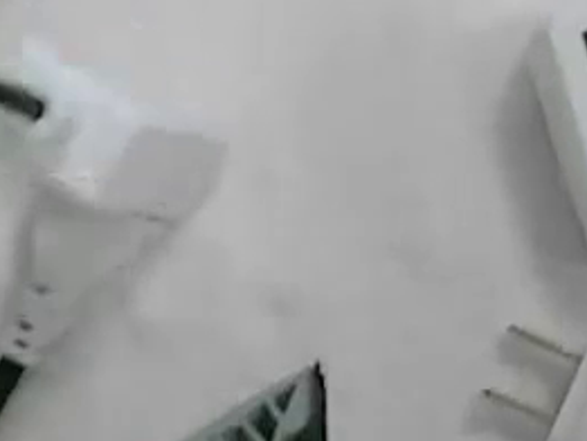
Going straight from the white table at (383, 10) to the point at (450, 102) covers 0.020 metres.
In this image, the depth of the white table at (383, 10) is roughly 0.180 metres.
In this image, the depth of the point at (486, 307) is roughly 0.180 metres.
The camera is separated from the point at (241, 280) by 0.184 metres.
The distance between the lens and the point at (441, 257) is 0.181 metres.
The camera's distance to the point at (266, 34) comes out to 0.182 metres.
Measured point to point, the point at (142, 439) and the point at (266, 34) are 0.076 metres apart.
